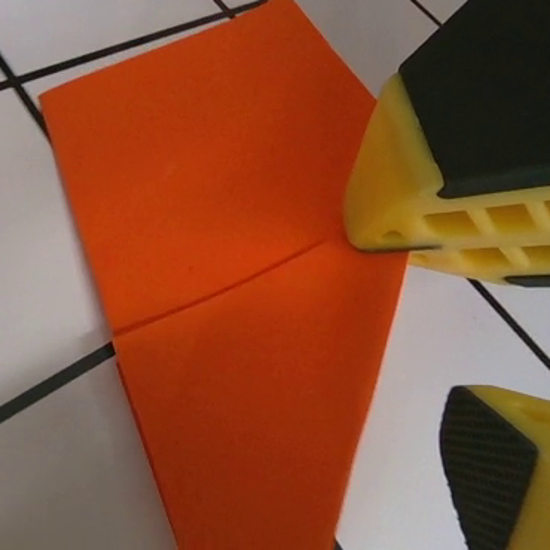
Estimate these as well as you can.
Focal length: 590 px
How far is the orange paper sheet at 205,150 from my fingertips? It measures 123 millimeters.
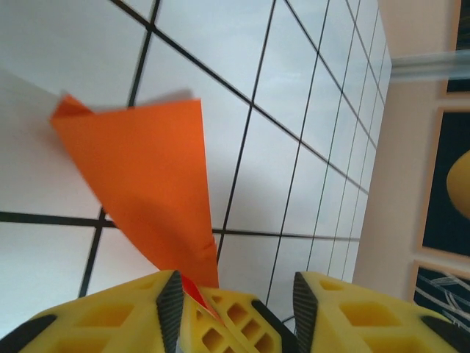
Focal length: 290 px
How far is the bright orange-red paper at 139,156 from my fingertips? It measures 87 millimeters.
